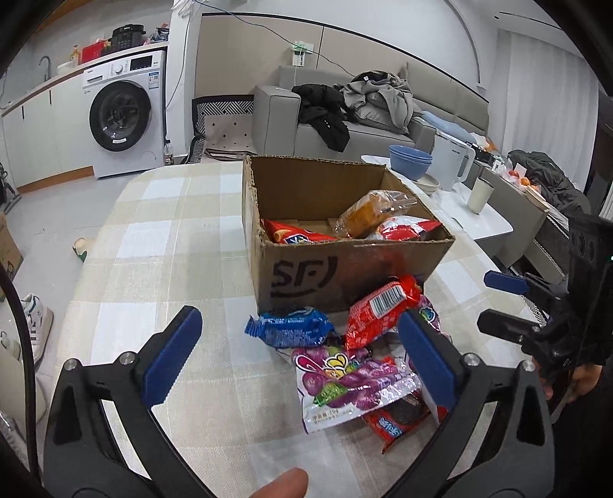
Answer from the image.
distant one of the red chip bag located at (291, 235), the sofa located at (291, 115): The sofa.
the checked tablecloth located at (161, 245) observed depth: 315 millimeters.
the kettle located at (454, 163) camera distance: 924 millimeters.
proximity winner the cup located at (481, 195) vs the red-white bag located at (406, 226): The red-white bag.
